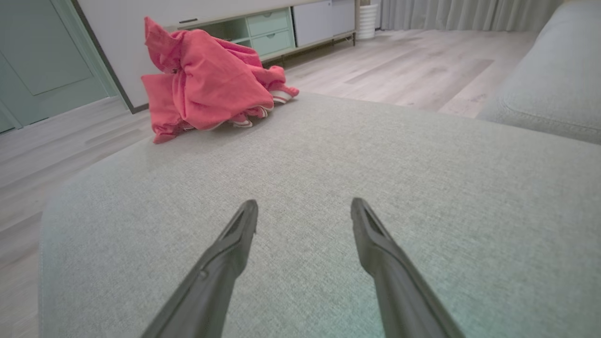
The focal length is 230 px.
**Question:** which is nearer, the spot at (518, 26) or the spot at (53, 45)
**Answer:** the spot at (53, 45)

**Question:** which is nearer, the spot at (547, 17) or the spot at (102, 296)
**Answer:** the spot at (102, 296)

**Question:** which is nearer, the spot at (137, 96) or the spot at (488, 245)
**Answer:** the spot at (488, 245)

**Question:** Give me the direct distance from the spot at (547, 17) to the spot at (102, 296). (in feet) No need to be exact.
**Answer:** 12 feet

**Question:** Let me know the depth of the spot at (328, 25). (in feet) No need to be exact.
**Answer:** 7 feet

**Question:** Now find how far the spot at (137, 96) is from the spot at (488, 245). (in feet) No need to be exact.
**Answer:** 7 feet

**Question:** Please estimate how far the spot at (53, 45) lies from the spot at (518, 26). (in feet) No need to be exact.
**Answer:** 15 feet

